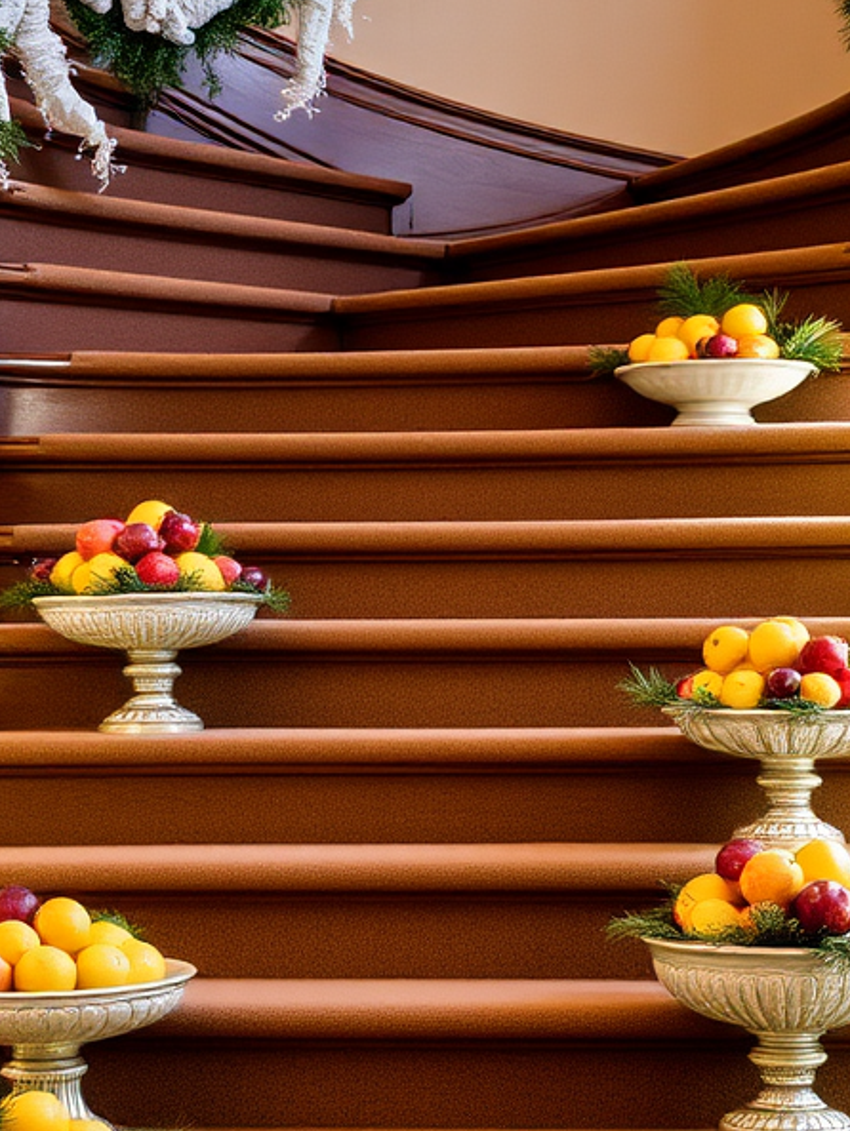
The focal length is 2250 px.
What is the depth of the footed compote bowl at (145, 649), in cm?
292.8
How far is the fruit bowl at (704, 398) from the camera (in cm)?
332.2
